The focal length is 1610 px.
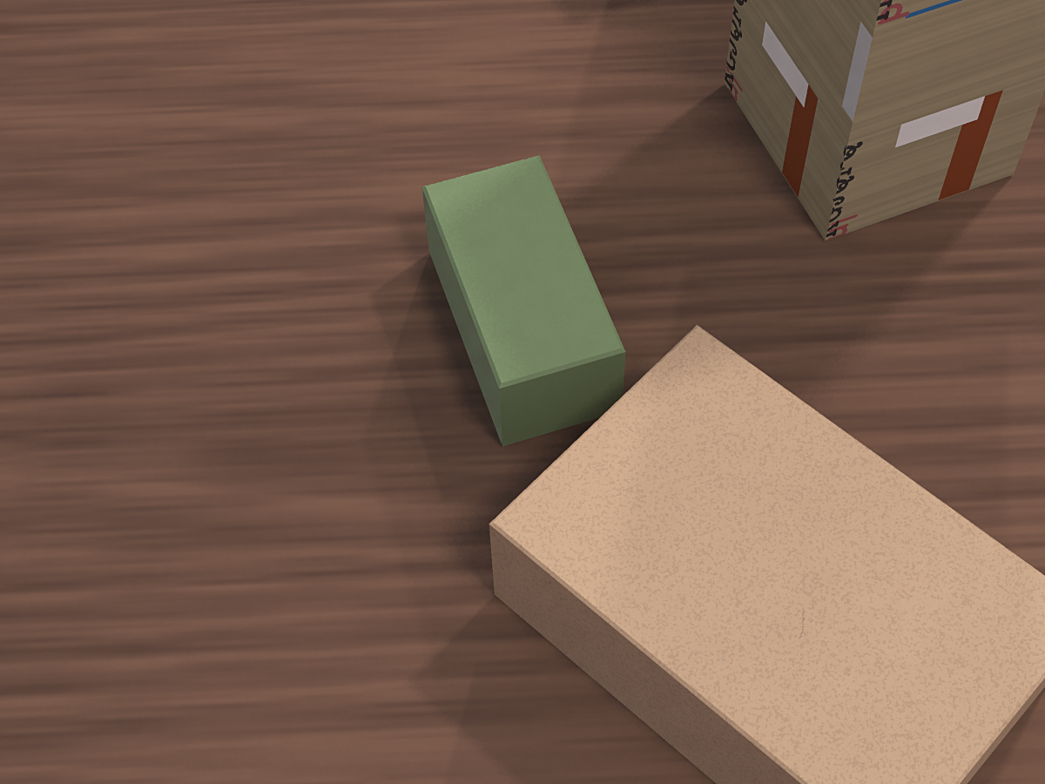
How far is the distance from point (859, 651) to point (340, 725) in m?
0.133

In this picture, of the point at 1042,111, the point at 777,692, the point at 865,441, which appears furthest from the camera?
the point at 1042,111

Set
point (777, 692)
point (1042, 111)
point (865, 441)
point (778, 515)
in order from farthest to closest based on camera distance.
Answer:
point (1042, 111)
point (865, 441)
point (778, 515)
point (777, 692)

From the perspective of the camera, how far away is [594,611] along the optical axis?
15.12 inches

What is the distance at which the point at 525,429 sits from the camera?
1.484 feet

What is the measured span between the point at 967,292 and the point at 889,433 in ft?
0.186

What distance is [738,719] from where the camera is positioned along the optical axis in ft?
1.209

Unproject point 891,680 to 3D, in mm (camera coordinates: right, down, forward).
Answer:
(85, 67, 373)

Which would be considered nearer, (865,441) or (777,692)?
(777,692)

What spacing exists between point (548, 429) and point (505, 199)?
0.067m

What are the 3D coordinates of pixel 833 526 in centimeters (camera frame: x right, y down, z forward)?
(7.6, 3.3, 39.4)

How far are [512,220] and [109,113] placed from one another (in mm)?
154

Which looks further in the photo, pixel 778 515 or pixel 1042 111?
pixel 1042 111

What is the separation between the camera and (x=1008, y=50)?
0.447 metres

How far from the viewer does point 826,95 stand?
0.456m

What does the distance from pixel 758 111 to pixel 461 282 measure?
0.406 ft

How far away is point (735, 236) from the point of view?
0.495 meters

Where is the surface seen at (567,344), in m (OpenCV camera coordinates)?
(0.012, -0.013, 0.436)

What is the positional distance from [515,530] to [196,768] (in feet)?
0.337

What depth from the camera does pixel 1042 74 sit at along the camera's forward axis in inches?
18.28

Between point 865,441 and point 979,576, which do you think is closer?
point 979,576

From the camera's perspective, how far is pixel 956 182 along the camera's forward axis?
0.495m

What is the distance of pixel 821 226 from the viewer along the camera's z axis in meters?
0.491
